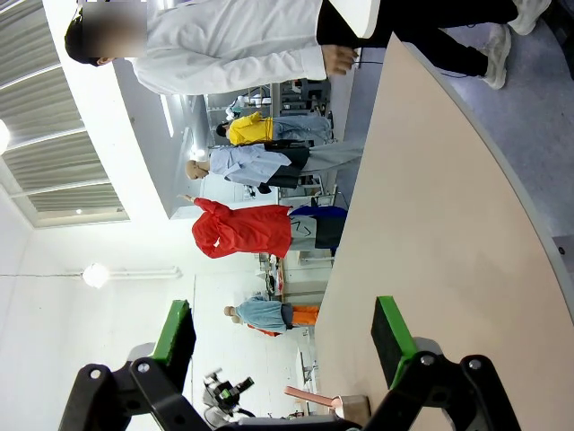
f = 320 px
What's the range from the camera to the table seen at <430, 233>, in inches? Roughly 13.2 in.
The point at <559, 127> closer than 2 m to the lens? Yes.
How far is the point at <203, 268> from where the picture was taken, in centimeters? Around 520.1 cm.
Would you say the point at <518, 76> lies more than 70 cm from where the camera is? Yes.
